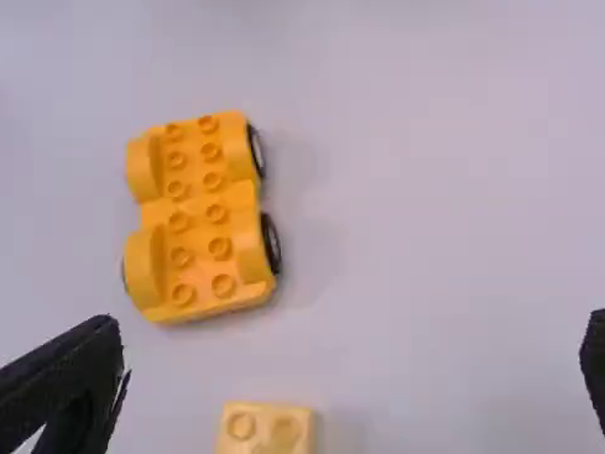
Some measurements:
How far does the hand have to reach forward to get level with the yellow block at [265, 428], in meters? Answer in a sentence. The along-axis distance from the fingertips to the yellow block at [265, 428] works out to 0.041 meters.
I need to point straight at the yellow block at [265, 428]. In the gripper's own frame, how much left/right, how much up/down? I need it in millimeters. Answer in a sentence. To center the yellow block at [265, 428] on the tool axis, the gripper moves 31 millimeters left and 84 millimeters down.
